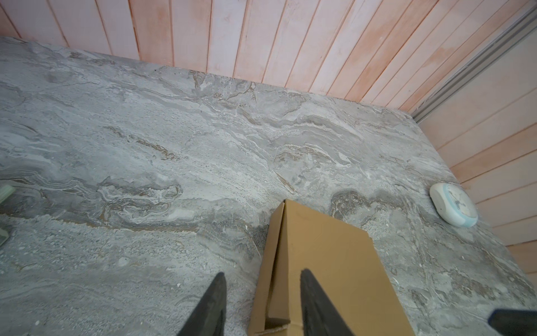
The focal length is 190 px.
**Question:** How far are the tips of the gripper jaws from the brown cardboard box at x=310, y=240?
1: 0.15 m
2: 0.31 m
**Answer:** 1

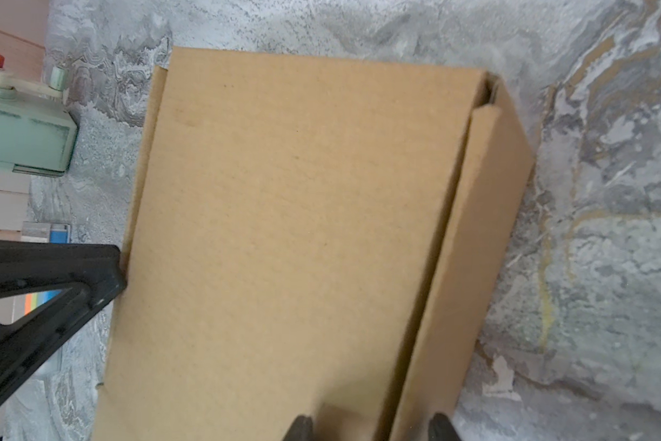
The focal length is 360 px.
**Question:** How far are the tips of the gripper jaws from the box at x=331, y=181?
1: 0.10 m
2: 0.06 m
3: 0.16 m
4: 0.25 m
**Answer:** 2

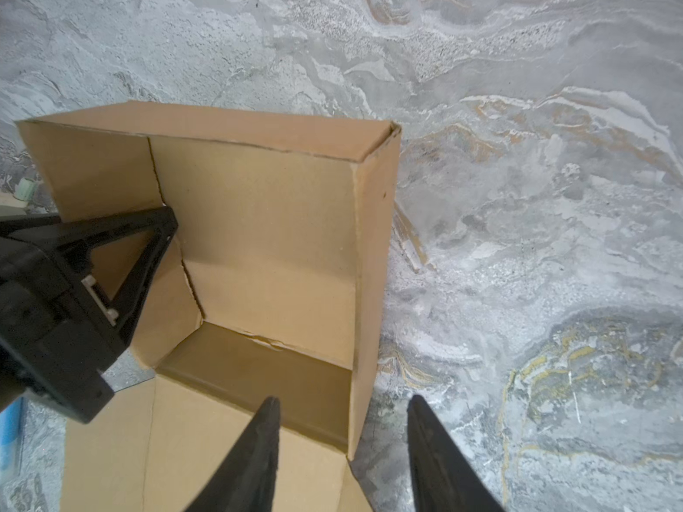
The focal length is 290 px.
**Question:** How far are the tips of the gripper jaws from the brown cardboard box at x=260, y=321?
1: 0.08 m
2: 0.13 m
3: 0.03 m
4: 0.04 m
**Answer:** 2

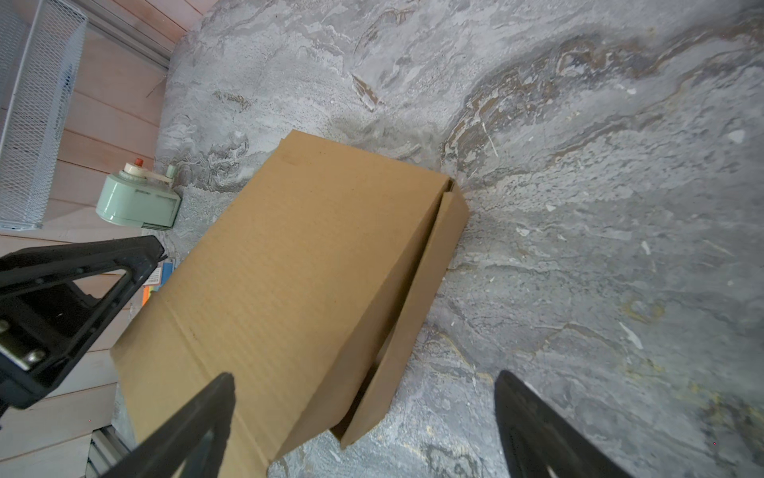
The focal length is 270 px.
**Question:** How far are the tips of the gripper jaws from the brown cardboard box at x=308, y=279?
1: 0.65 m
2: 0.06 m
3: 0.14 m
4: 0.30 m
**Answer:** 2

